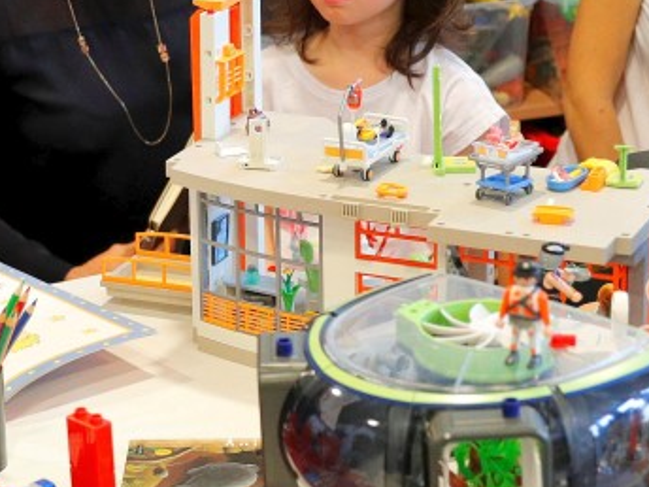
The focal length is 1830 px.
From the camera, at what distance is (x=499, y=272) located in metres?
1.61

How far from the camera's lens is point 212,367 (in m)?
1.76

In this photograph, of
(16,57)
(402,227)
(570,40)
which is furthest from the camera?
(570,40)

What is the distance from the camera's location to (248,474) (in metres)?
1.55

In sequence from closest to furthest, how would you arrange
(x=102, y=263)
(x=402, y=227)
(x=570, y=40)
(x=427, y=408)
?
(x=427, y=408) < (x=402, y=227) < (x=102, y=263) < (x=570, y=40)

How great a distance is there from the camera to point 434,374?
1.23 meters

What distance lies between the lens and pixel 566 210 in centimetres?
156

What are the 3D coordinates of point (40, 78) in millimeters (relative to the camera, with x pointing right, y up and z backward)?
(-379, 221, -2421)

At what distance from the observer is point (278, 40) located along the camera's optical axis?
237 cm

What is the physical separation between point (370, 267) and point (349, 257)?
0.02 metres

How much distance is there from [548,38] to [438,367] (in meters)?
2.19

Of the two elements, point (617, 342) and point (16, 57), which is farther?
point (16, 57)

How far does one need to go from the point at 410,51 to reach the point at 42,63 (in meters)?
0.50

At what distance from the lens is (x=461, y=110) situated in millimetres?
2259

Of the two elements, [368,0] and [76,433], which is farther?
[368,0]

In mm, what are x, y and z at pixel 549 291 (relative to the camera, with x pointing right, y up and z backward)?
(174, -37, -1440)

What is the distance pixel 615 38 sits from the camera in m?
2.81

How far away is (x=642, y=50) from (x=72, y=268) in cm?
103

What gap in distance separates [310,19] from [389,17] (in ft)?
0.34

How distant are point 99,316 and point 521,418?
712 mm

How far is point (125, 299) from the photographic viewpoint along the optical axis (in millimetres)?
1881

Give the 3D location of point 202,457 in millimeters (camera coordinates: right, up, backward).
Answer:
(-105, -184, -1577)

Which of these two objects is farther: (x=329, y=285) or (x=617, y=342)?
(x=329, y=285)
